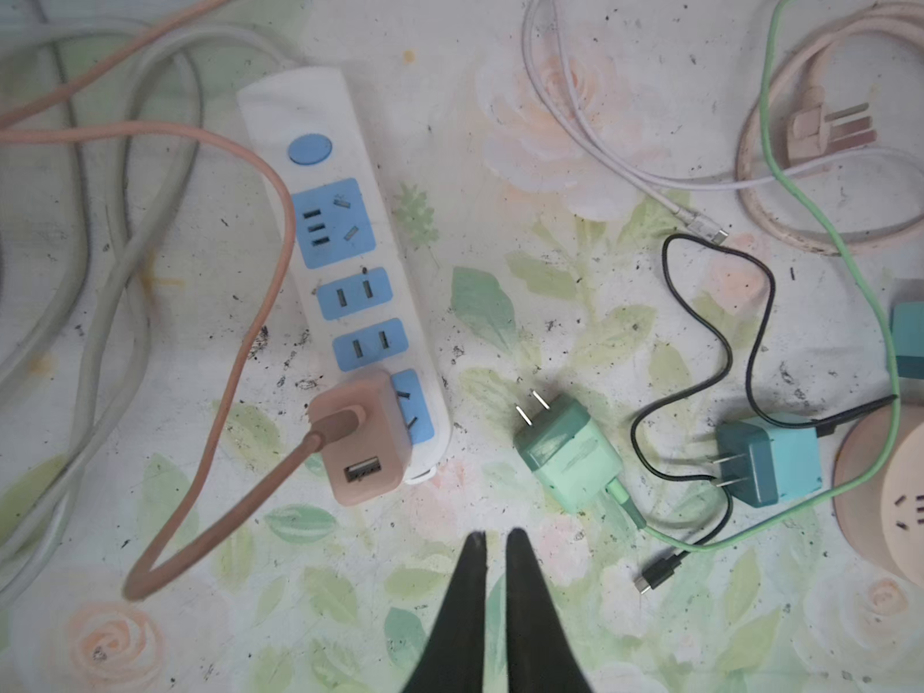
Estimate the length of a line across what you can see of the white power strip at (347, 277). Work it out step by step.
Actual span: about 5.0 cm
Edge pixels: (299, 293), (402, 261)
Span in pixels = sqrt((402 - 299)^2 + (293 - 261)^2) = 108 px
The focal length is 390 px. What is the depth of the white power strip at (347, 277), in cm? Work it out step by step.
Depth = focal length * actual span / span in pixels = 390 * 5.0 / 108 = 18.1 cm
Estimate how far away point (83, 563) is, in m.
0.198
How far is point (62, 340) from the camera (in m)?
0.197
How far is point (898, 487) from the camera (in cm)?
22.2
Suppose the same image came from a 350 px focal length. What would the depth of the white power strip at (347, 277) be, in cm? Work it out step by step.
Depth = focal length * actual span / span in pixels = 350 * 5.0 / 108 = 16.2 cm
